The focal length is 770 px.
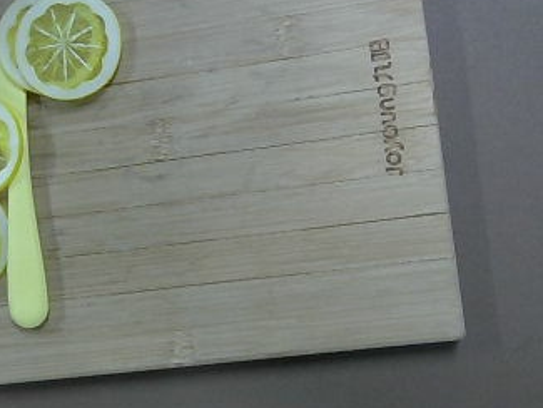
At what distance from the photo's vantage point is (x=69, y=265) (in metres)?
0.412

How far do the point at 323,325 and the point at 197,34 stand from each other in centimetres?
16.7

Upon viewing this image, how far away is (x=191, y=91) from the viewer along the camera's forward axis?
411mm

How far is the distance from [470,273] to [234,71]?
16.2cm

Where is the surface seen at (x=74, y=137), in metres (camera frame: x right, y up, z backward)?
(-0.107, 0.036, -0.416)

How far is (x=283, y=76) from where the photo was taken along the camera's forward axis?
1.334 ft

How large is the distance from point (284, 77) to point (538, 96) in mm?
130

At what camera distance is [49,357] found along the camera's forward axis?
41.0 cm

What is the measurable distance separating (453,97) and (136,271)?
0.625ft

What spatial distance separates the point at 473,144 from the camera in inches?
16.09

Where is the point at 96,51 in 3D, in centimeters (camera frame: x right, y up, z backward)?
(-9.4, 8.2, -41.1)

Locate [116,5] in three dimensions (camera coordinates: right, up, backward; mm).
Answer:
(-85, 108, -419)

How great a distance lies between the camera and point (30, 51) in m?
0.411

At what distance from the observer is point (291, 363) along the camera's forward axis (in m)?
0.411

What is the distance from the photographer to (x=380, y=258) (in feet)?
1.294

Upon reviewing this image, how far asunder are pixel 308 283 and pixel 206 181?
0.076 metres

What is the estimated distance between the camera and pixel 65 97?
40.8 cm

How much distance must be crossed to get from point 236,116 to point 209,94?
0.019 metres
